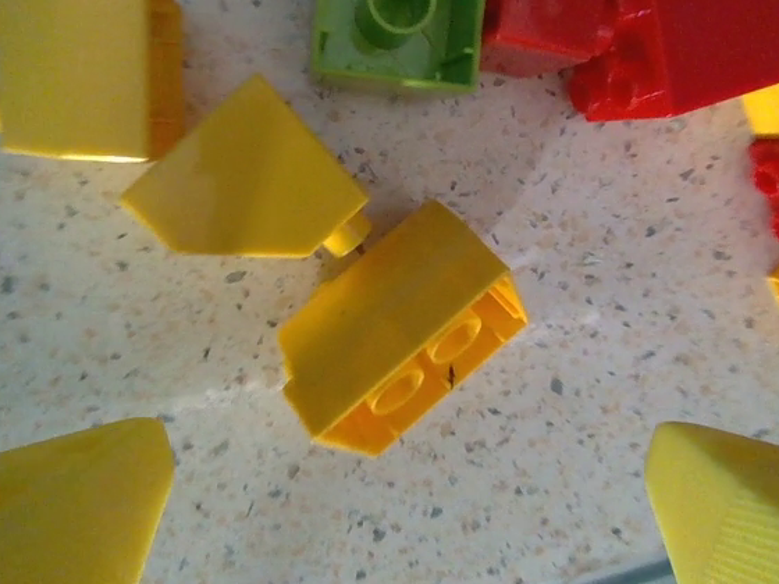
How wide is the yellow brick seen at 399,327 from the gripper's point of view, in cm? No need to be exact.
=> I'd put it at 5 cm.
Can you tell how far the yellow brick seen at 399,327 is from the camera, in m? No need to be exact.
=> 0.10 m from the camera.
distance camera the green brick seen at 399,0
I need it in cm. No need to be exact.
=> That's 11 cm.
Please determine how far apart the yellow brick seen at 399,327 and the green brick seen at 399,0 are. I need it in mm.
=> approx 64 mm
